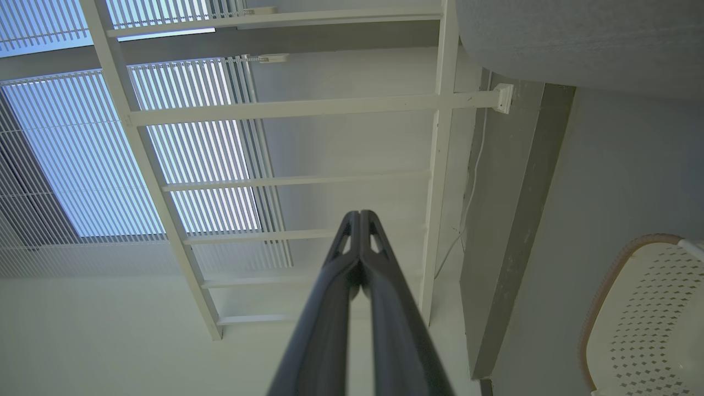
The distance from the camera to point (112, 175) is 37.6 inches.
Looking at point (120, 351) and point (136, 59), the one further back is point (120, 351).
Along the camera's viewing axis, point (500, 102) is 24.4 inches out.
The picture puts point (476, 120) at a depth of 28.9 inches.
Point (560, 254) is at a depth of 22.9 inches.
